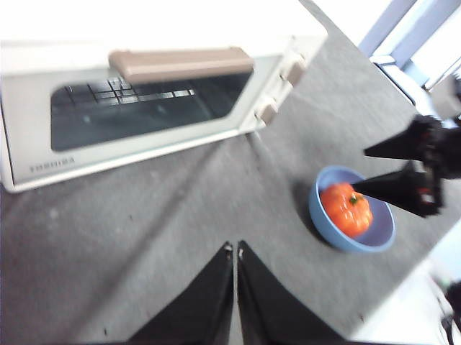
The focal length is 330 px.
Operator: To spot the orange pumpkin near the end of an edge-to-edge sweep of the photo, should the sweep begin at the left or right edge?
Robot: left
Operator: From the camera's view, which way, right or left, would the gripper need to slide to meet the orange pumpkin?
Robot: right
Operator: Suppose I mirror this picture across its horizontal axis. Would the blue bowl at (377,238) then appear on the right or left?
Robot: right
